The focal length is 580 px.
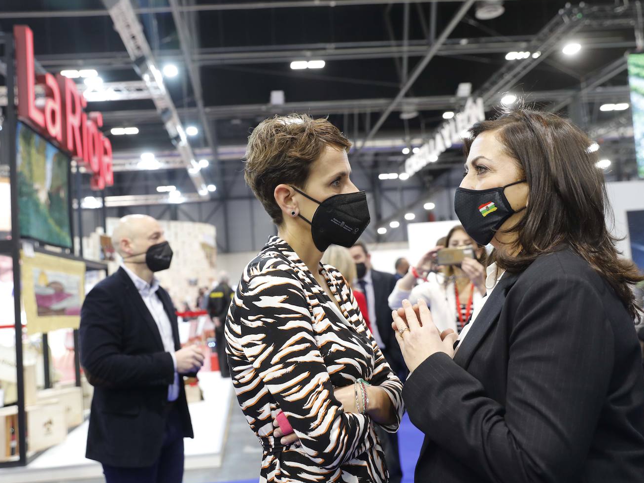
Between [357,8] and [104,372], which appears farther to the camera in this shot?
[357,8]

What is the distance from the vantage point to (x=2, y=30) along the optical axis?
34.0ft

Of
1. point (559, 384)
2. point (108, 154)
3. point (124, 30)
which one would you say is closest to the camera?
point (559, 384)

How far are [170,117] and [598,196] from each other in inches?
398

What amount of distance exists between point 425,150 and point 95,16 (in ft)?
23.4

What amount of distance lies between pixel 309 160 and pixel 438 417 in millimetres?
729

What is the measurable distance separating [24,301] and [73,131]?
9.08 feet

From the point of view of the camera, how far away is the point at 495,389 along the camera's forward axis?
1.16 metres

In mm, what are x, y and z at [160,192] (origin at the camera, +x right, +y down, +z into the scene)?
(-7176, -2184, 25756)

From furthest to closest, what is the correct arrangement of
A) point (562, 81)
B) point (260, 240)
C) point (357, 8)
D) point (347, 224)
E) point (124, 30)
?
point (260, 240) → point (562, 81) → point (357, 8) → point (124, 30) → point (347, 224)

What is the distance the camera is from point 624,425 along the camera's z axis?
1.10m

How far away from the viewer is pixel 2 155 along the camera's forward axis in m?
9.82

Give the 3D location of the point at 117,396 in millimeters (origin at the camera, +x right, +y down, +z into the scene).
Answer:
(-963, 730, 2717)

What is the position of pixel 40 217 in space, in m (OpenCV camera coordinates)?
(-2.84, -0.25, 5.83)

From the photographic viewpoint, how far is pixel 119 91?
37.1 ft

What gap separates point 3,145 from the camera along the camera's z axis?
32.0ft

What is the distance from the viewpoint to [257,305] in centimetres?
134

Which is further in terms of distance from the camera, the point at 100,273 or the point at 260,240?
the point at 260,240

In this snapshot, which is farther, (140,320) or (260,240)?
(260,240)

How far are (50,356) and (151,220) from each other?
408 cm

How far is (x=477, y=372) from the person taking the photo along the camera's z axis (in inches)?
47.2

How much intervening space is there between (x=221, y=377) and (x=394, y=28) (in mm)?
7653

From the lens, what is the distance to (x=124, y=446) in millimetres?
2571
